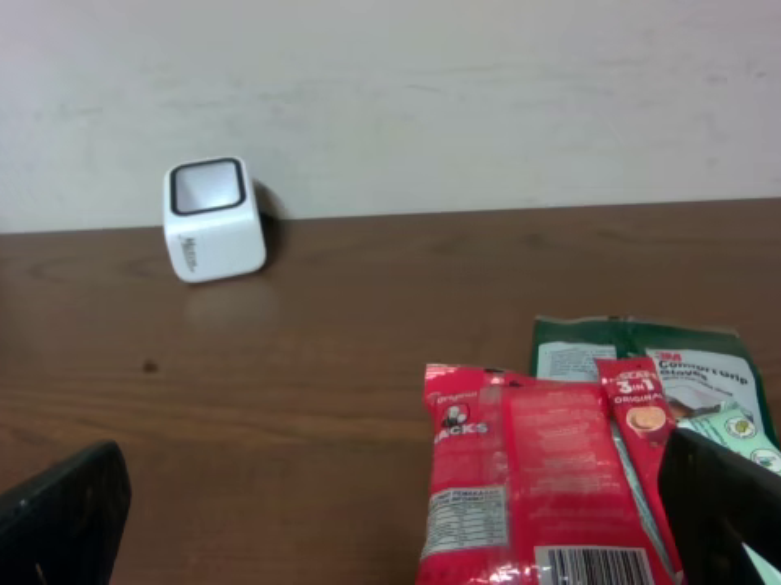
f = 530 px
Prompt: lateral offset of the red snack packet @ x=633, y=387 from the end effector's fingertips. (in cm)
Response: Around 13.2 cm right.

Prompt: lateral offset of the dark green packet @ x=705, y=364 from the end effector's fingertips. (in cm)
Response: Around 20.2 cm right.

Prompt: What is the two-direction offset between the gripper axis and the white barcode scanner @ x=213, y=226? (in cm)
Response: The gripper should go 15.8 cm left and 7.6 cm down.

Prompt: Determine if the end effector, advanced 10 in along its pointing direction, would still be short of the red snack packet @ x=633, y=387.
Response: No

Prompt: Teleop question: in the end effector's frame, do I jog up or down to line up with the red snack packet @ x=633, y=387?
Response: In the end effector's frame, pointing straight at the red snack packet @ x=633, y=387 requires the gripper to move down.

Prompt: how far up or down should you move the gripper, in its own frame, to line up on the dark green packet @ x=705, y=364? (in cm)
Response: The up/down offset of the dark green packet @ x=705, y=364 from the tool axis, in the tool frame, is 11.0 cm down.

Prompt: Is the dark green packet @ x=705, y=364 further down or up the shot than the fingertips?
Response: In the shot, the dark green packet @ x=705, y=364 appears further up.

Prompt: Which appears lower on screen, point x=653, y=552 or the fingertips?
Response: Point x=653, y=552 is lower in the picture.

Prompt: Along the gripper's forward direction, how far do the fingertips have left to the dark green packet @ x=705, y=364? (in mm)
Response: Something like 212 mm.

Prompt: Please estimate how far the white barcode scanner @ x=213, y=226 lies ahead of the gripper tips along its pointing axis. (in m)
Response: Around 0.390 m to go.

